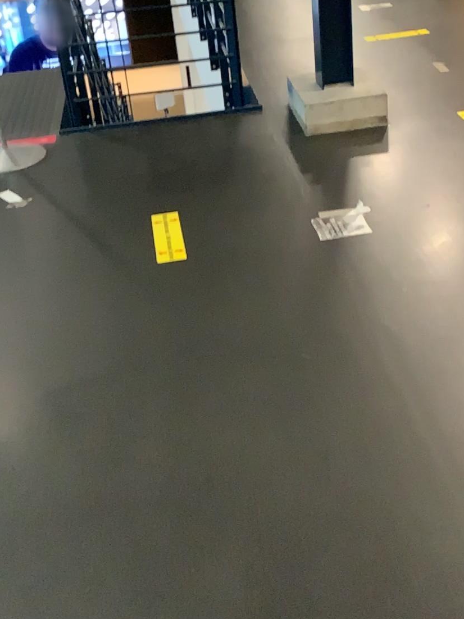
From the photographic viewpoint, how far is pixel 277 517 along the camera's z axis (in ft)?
6.38

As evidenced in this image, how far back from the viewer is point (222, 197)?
3.43m

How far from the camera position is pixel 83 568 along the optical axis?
1.88 metres

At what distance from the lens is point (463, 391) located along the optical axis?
2.24 metres

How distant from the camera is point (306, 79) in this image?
4.50 metres

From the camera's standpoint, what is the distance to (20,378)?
8.23 ft

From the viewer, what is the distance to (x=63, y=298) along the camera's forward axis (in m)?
2.87

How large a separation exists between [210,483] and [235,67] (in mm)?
2821

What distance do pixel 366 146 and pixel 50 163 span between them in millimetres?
1397

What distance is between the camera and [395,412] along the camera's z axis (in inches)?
86.7

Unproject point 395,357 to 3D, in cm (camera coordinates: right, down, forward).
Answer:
(44, 13, 240)

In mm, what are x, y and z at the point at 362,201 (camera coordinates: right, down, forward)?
(482, -400, 3273)

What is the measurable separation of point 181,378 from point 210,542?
611mm

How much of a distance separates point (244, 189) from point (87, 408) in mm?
1406

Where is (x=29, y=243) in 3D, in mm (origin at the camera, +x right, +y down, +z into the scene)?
(-730, -239, 3246)

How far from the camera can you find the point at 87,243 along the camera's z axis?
3196mm
